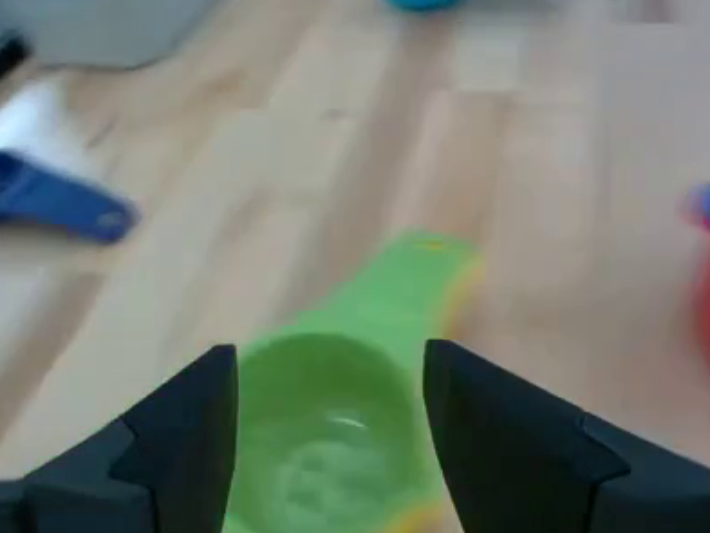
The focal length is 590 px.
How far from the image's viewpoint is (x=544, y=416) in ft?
0.254

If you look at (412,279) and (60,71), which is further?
(60,71)

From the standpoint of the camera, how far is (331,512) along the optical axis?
7.13 inches

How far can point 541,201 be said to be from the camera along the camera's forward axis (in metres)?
0.295

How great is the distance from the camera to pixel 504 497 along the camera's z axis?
7.9 centimetres

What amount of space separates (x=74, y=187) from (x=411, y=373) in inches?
9.11

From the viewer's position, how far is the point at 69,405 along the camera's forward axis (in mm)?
238

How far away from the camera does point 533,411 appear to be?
0.079m

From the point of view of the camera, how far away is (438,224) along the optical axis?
0.951 ft

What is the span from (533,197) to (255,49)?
0.245m

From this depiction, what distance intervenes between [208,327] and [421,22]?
0.284 m

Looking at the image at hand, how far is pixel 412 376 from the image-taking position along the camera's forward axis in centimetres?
18.1

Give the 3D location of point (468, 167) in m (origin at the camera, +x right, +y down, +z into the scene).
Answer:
(0.058, -0.052, 0.316)

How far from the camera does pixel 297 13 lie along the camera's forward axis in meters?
0.460

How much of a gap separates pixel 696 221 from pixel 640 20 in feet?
0.596

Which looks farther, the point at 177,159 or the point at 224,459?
the point at 177,159

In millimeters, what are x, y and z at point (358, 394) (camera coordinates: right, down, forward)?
(0, 42, 195)

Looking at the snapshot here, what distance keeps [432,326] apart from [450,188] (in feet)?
0.407

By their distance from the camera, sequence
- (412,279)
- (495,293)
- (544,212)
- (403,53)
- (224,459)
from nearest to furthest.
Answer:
(224,459) < (412,279) < (495,293) < (544,212) < (403,53)

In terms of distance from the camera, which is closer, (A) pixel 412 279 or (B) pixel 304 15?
(A) pixel 412 279

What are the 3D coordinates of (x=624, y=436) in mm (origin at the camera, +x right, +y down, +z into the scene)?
(31, 20, 73)

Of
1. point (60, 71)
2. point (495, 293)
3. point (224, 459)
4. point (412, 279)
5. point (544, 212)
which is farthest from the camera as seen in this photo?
point (60, 71)

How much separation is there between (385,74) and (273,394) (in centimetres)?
25.9
